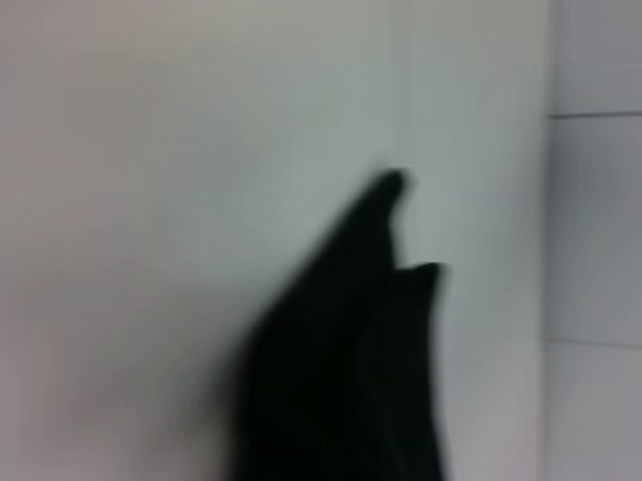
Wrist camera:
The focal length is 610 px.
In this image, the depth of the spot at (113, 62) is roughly 5.5 inches.
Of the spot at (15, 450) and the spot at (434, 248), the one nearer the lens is the spot at (15, 450).
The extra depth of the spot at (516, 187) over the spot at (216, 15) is 19.3 inches.
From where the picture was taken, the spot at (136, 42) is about 5.7 inches away.
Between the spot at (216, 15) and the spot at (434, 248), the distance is 10.1 inches.
